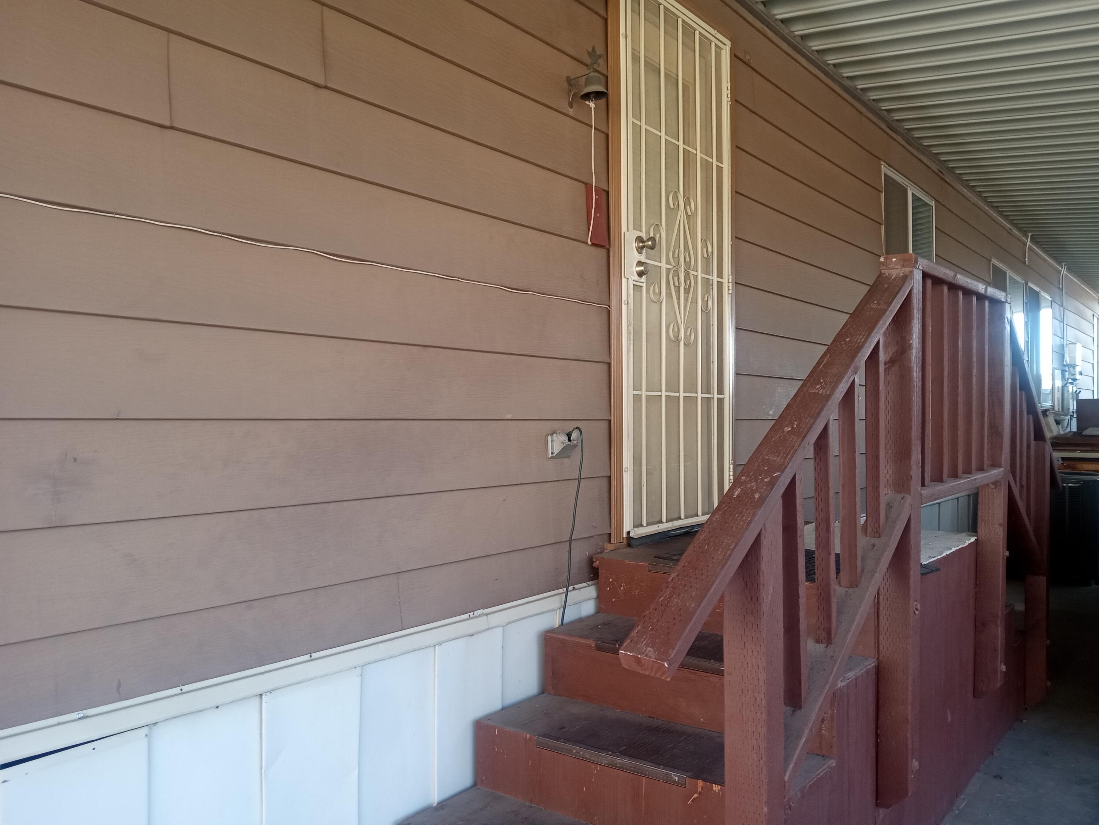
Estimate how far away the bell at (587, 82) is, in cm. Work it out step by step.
Edge pixels: (593, 46), (593, 102)
Real size ≈ 18.8 cm
Size in pixels = 102 − 46 = 56 px
Focal length ≈ 890 px
Distance from the camera = focal length × real size / size in pixels = 890 × 18.8 / 56 = 298.8 cm
